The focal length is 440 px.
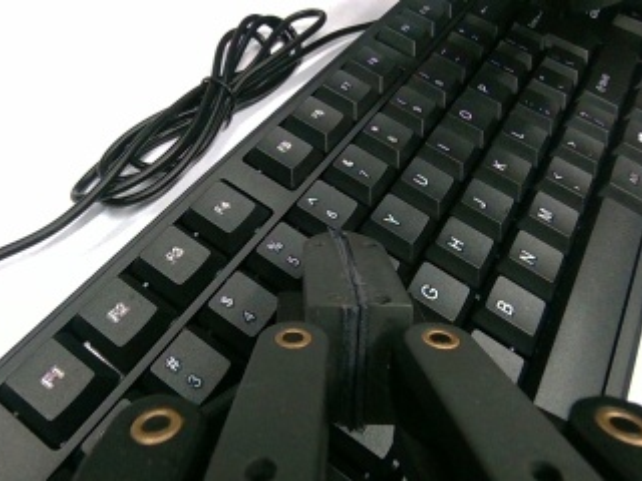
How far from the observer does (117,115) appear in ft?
0.531

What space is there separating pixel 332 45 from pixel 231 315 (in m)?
0.147

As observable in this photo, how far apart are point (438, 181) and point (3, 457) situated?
0.424 ft

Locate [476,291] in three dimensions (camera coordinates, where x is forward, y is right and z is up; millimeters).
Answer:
(124, 43, -14)

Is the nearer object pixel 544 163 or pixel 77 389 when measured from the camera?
pixel 77 389

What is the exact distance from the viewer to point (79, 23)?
0.188m

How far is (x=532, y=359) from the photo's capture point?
11.7 centimetres

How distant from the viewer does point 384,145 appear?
0.142 m

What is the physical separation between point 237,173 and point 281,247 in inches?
1.20

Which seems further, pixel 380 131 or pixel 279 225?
pixel 380 131

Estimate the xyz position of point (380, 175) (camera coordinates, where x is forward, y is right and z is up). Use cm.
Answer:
(13.4, 1.8, 2.0)

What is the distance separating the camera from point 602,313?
124 mm

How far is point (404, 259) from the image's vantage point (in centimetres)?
12.1

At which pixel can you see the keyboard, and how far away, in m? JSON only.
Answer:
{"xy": [436, 189], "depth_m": 0.135}

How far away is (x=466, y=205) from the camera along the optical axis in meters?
0.134

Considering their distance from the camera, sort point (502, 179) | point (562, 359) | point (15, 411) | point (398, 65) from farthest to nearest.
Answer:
point (398, 65) > point (502, 179) > point (562, 359) > point (15, 411)

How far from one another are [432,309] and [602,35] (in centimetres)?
17.7

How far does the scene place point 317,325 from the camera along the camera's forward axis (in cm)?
7.6
